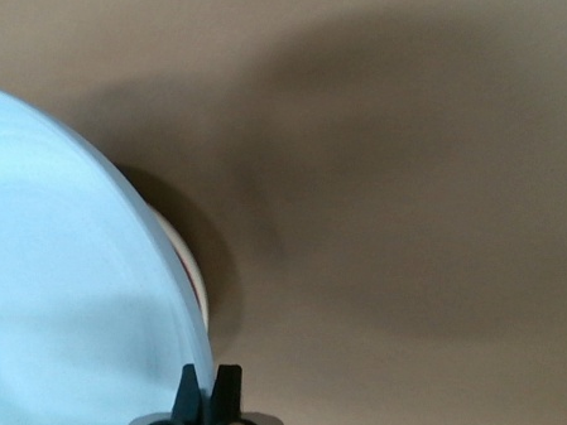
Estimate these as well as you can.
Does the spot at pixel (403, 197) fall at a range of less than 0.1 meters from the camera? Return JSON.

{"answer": false}

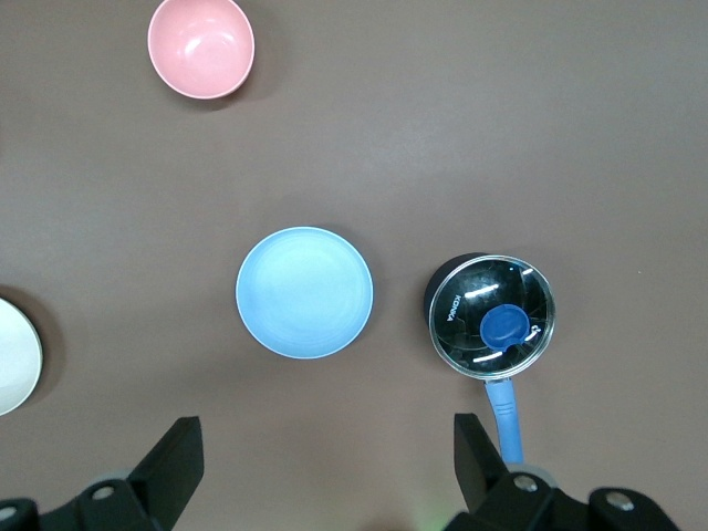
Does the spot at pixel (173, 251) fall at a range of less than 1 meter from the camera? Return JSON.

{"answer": true}

